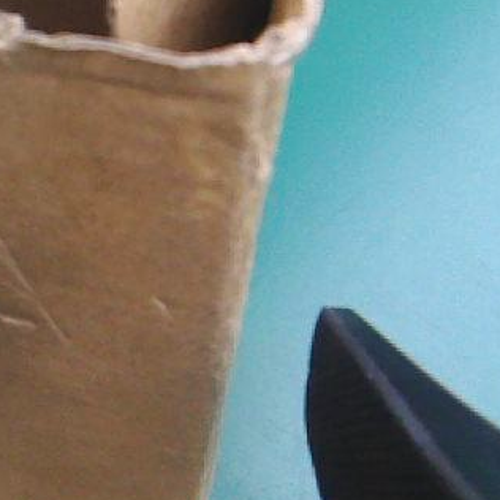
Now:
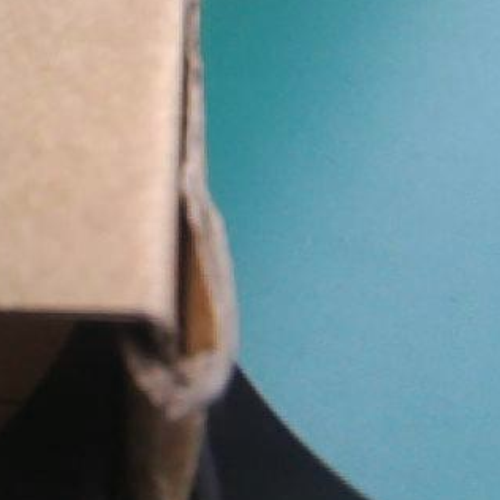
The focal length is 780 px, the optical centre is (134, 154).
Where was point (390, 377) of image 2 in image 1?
[425, 227]
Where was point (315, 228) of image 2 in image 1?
[381, 90]
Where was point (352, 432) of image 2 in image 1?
[378, 268]
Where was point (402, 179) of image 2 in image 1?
[480, 53]
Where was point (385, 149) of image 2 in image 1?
[468, 23]
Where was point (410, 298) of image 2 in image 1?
[462, 161]
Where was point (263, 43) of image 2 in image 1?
out of view
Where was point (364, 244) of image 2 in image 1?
[427, 109]
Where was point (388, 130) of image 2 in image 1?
[476, 5]
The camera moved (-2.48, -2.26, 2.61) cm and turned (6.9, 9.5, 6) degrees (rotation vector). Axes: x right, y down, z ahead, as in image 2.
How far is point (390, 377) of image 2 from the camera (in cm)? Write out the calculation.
Match in image 1: (425, 227)
Lens distortion: small
Without the rotation = (425, 227) rotated by (-6.9, -9.5, -6) degrees = (299, 294)
Disparity in x = 299 - 390 = -91 px
Pixels from centre = 299 - 134 = 165 px
Depth = (focal length * move right - pixels from centre * move ahead) / disparity = (780 * (-2.48) - 165 * 2.61) / (-91) = (-1934.4 - 430.65) / (-91) = -2365.05 / (-91) = 26.0 cm
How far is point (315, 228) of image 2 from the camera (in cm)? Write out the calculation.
Match in image 1: (381, 90)
Lens distortion: small
Without the rotation = (381, 90) rotated by (-6.9, -9.5, -6) degrees = (241, 167)
Disparity in x = 241 - 315 = -74 px
Pixels from centre = 241 - 134 = 107 px
Depth = (focal length * move right - pixels from centre * move ahead) / disparity = (780 * (-2.48) - 107 * 2.61) / (-74) = (-1934.4 - 279.27) / (-74) = -2213.67 / (-74) = 29.9 cm
